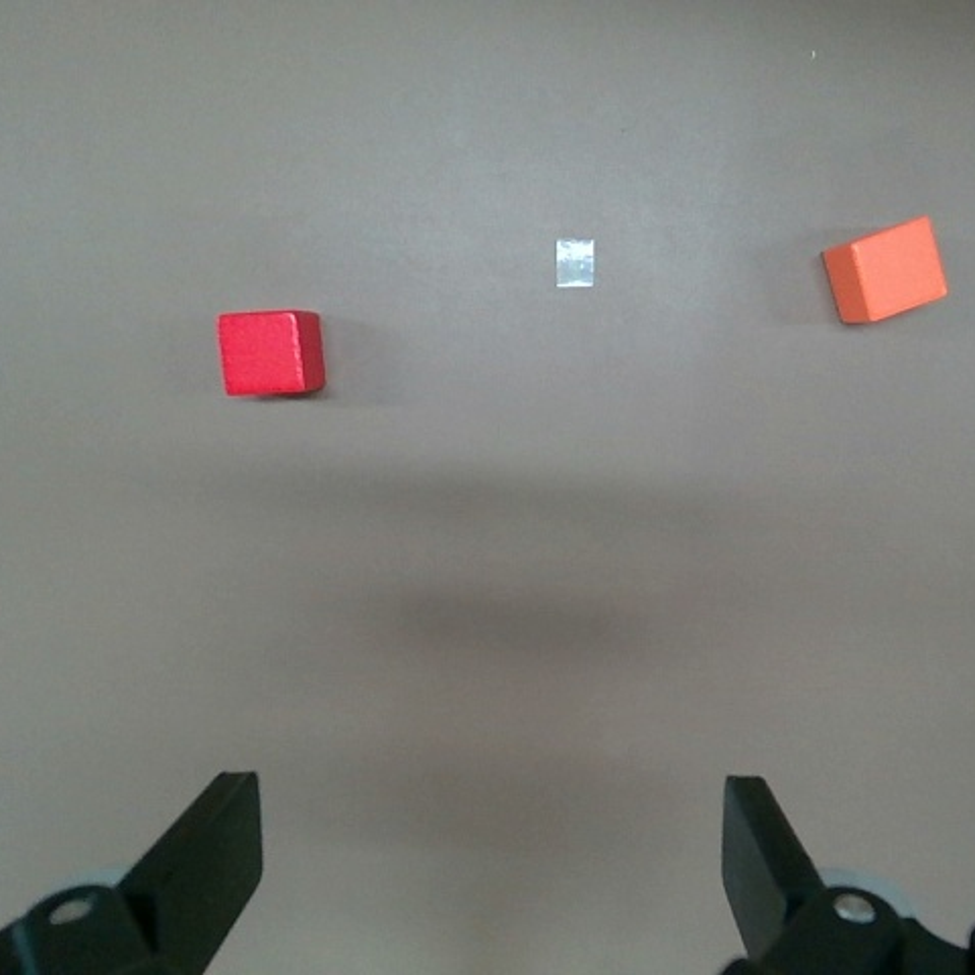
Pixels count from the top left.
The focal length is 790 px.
What's the lateral misalignment of the red block at (269, 346) relative to the jaws?
[a] right: 6 inches [b] left: 6 inches
-> [b] left: 6 inches
Does the TCP fall short of the red block at (269, 346) after 6 inches along its heading?
[a] No [b] Yes
-> [b] Yes
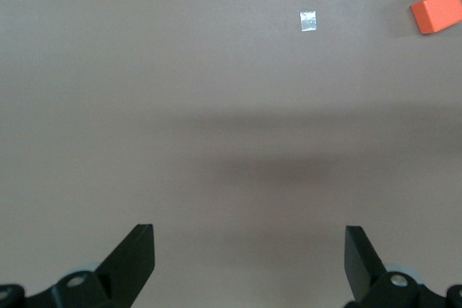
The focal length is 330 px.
What's the lateral misalignment of the red block at (440, 10) relative to the jaws?
[a] left: 10 inches [b] right: 10 inches
-> [b] right: 10 inches
Does the TCP fall short of the red block at (440, 10) after 10 inches along its heading?
[a] Yes [b] No
-> [a] Yes
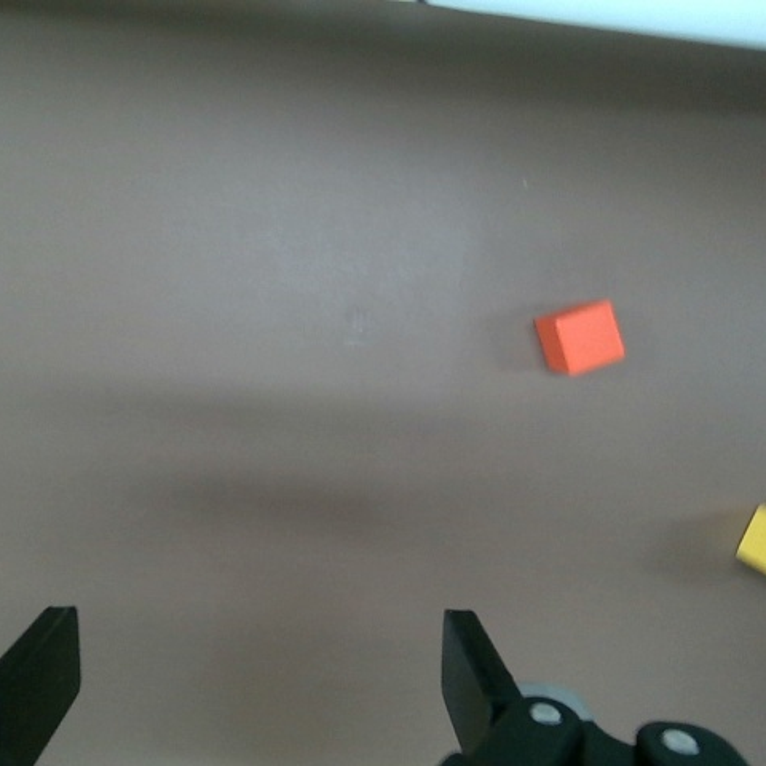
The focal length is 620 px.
What's the lateral misalignment of the red block at (578, 335) relative to the jaws?
[a] left: 10 inches [b] right: 10 inches
-> [b] right: 10 inches
Does the TCP fall short of the red block at (578, 335) after 9 inches along its heading?
[a] No [b] Yes
-> [b] Yes
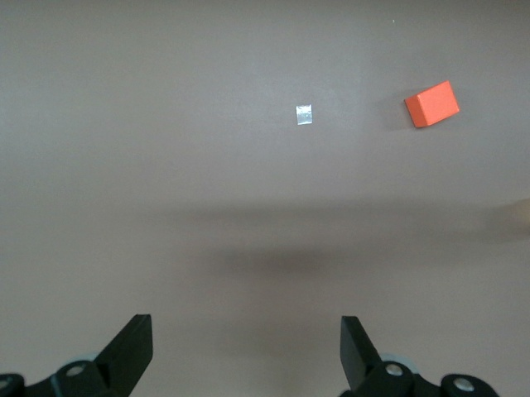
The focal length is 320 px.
What's the lateral misalignment of the red block at (435, 103) relative to the jaws?
[a] left: 10 inches [b] right: 10 inches
-> [b] right: 10 inches
Does the TCP fall short of the red block at (435, 103) after 7 inches along its heading?
[a] No [b] Yes
-> [b] Yes
